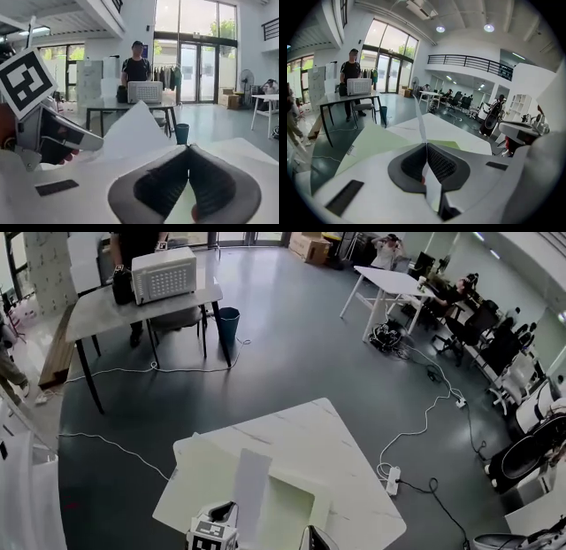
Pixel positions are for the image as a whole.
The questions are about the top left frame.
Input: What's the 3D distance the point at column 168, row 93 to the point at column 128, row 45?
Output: 2.75 m
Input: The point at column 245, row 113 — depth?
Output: 3.67 m
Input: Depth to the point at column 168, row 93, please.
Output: 5.63 m
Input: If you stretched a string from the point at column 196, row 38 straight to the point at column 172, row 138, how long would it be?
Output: 4.65 m
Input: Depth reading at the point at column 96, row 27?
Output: 4.84 m
